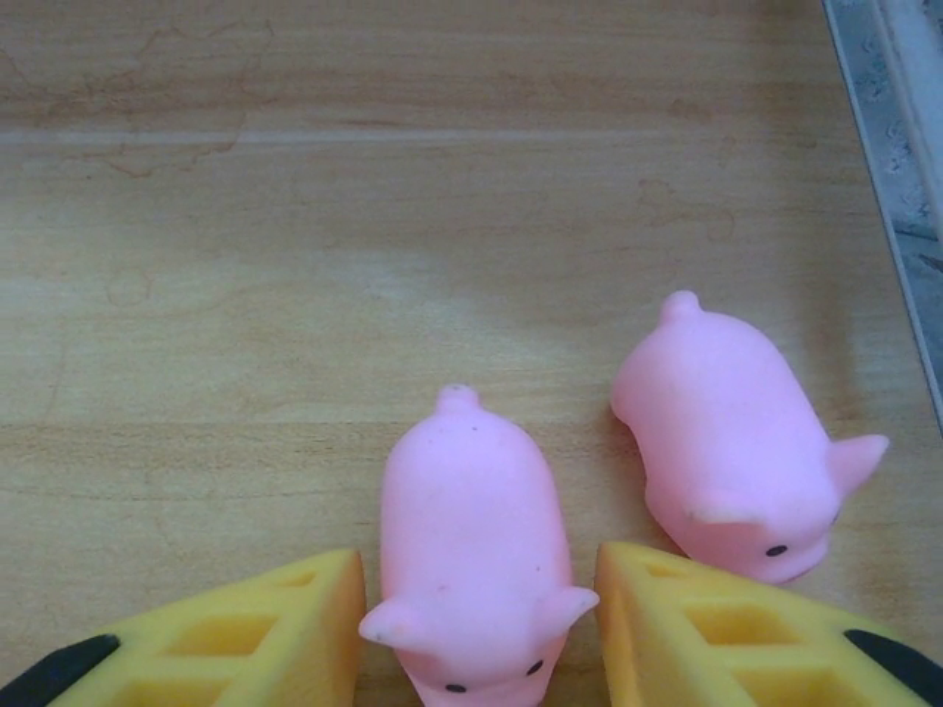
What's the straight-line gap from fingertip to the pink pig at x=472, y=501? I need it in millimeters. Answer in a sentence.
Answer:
Distance from the claw tips to the pink pig at x=472, y=501 is estimated at 23 mm.
